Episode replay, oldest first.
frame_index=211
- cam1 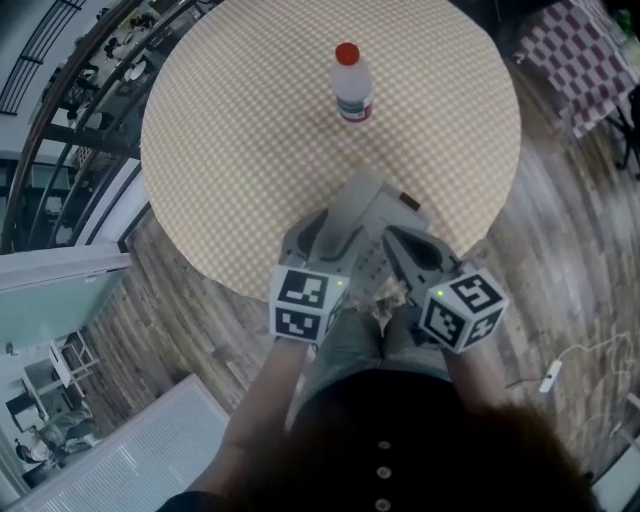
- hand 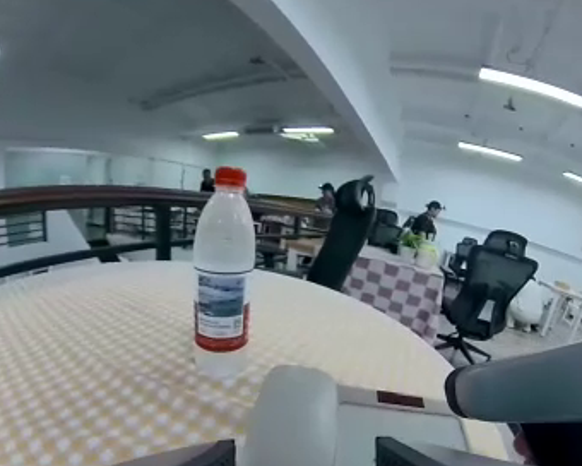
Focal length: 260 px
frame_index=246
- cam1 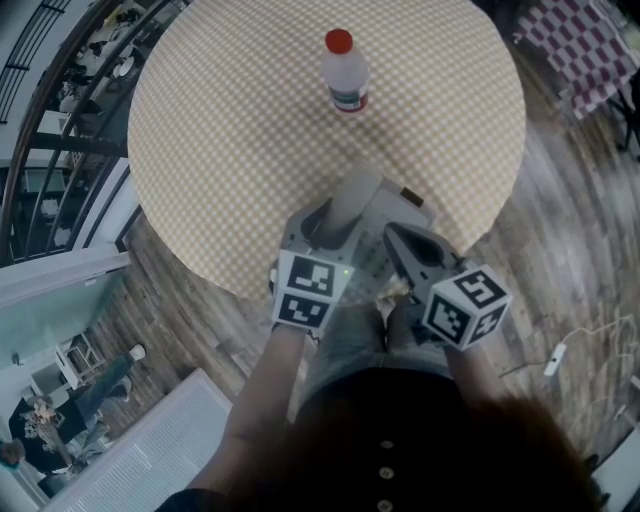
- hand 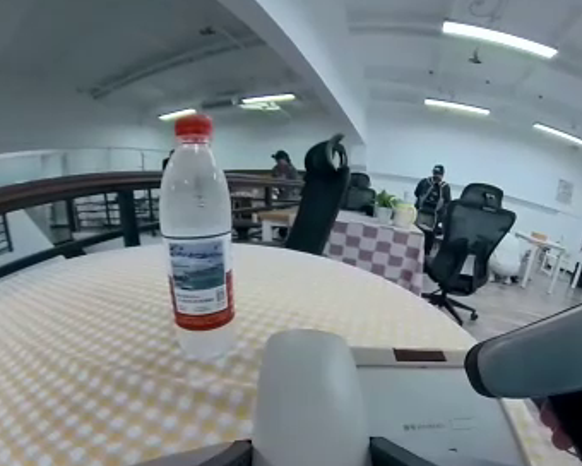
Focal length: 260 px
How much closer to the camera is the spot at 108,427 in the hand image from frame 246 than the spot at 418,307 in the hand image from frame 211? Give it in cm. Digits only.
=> 120.4
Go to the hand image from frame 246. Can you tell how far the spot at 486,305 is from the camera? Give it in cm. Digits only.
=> 240.9
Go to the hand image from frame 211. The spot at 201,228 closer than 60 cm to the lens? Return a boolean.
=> true
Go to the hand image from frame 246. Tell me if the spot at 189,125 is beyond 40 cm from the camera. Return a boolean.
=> false
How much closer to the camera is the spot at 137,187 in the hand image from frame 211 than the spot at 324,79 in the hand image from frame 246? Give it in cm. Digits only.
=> 189.0
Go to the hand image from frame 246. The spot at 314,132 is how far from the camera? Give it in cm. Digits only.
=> 603.6
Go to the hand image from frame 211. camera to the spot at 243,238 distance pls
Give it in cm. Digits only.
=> 25.9
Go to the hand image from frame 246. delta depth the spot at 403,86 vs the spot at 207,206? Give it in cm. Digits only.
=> 478.9
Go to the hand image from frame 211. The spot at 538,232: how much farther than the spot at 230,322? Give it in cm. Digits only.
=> 421.1
